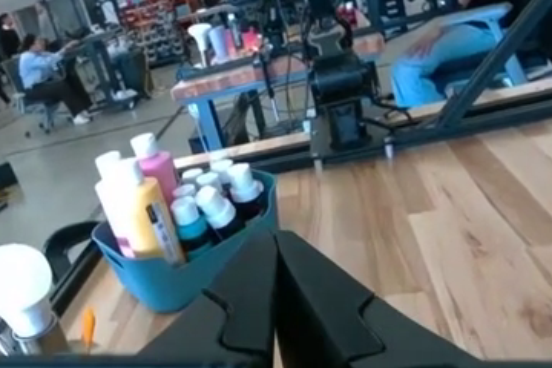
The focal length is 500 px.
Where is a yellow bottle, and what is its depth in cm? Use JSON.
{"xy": [138, 201], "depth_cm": 49.0}
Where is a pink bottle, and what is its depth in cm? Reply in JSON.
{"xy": [155, 158], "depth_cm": 56.2}
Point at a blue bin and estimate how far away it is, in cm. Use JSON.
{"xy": [166, 285], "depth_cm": 50.4}
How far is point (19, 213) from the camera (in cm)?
376.4
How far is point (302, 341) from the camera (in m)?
0.078
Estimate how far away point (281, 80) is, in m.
1.745
